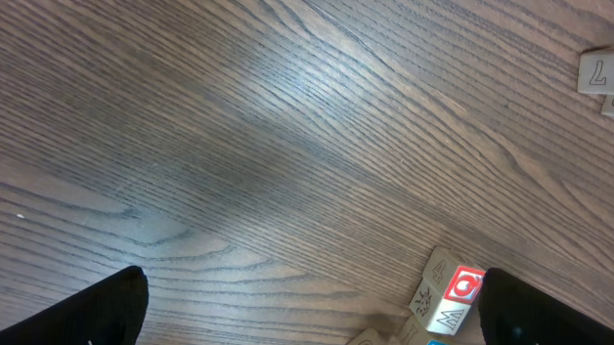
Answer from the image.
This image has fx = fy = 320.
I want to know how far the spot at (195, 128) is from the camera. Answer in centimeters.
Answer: About 19.7 centimeters.
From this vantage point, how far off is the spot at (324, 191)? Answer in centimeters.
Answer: About 22.7 centimeters.
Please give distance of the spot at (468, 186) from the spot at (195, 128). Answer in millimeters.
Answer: About 210 millimeters.
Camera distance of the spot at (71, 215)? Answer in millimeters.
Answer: About 197 millimeters.
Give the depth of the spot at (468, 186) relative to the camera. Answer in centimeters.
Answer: About 25.2 centimeters.
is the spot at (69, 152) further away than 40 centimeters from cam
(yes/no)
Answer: No.
